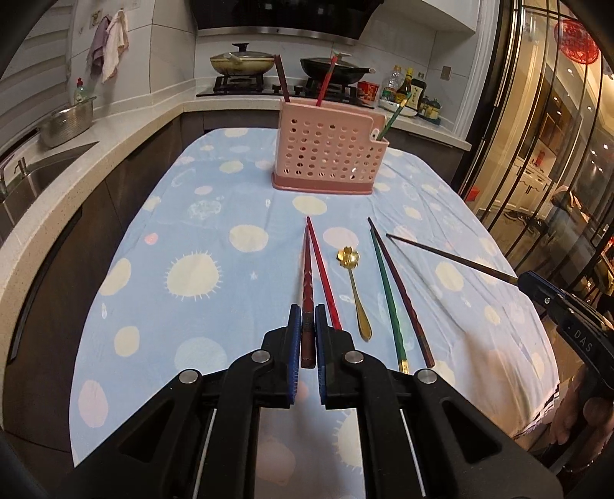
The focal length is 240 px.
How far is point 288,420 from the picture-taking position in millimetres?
153

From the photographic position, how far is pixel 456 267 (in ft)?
1.042

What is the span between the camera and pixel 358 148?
352 mm

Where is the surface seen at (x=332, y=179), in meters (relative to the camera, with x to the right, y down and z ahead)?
(0.042, -0.118, 0.387)

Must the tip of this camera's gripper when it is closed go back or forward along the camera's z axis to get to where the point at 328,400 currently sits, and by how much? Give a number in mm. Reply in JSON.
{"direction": "back", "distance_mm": 71}

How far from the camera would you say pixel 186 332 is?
0.629ft

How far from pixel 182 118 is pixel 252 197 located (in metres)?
0.667

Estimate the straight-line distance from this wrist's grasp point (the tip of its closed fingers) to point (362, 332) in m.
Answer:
0.114

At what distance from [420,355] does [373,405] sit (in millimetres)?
201

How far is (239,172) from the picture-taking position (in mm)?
407

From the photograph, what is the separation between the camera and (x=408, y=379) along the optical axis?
0.063 meters

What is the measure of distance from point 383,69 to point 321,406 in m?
1.637

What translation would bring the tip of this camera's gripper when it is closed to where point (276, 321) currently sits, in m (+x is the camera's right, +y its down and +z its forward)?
(-0.030, 0.035, 0.088)

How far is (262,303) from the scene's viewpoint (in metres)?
0.230

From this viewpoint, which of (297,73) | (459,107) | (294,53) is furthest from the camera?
(297,73)

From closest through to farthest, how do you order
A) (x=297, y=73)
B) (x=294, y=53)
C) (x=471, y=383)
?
(x=471, y=383) < (x=294, y=53) < (x=297, y=73)

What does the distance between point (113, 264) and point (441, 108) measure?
1.589 m

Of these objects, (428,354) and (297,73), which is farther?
(297,73)

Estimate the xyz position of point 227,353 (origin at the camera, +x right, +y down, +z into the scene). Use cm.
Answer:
(-7.1, 9.3, 18.7)

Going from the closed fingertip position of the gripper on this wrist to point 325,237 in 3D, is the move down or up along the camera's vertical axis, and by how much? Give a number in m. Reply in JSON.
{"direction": "up", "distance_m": 0.051}

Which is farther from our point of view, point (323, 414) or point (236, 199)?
point (236, 199)

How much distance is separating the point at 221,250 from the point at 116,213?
37.1 centimetres

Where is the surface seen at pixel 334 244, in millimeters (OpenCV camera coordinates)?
(35, -6, 308)

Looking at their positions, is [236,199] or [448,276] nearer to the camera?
[448,276]

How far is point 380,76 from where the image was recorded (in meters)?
1.141

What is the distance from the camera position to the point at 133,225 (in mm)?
275

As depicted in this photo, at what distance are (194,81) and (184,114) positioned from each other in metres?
0.590
